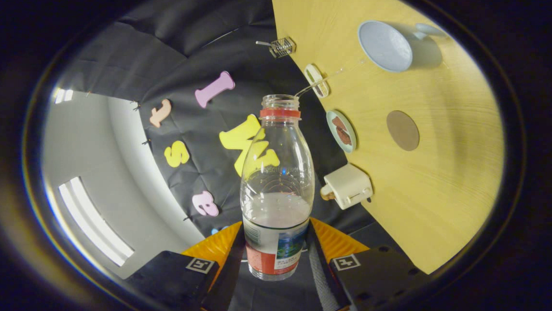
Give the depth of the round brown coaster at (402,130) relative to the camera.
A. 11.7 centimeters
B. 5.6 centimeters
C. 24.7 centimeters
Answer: C
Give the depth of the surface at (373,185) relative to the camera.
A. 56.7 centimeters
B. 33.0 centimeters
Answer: A
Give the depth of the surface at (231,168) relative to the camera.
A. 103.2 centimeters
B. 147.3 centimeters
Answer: A
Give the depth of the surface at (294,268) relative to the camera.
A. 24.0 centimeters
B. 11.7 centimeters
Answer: B
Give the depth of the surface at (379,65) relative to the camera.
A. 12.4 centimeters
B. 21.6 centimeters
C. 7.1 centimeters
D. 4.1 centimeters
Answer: A
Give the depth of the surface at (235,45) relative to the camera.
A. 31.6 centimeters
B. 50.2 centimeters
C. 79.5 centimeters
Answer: C
